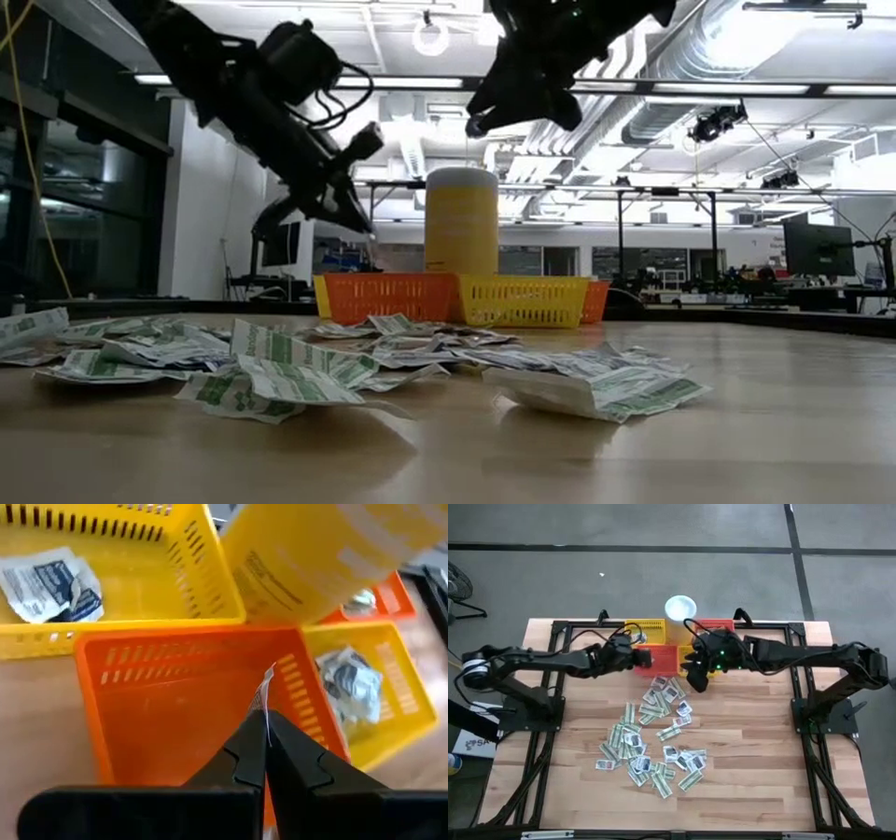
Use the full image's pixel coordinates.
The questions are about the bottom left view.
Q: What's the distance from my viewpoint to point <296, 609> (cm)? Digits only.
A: 20.6
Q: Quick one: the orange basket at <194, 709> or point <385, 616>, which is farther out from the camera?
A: point <385, 616>
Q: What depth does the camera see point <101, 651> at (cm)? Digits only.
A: 15.2
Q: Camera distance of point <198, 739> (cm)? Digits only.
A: 21.0
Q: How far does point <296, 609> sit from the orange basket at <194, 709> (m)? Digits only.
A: 0.100
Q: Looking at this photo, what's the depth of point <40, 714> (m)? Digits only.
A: 0.171
